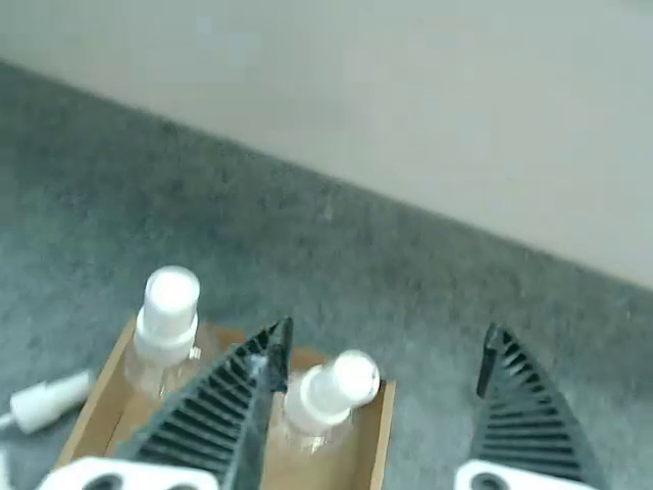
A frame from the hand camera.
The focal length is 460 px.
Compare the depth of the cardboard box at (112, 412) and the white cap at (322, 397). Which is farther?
It's the cardboard box.
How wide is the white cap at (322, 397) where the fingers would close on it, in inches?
Something like 0.9 inches.
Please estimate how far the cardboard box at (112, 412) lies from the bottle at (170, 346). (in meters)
Straight line: 0.112 meters.
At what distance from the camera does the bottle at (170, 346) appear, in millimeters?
Estimated at 178 millimeters.
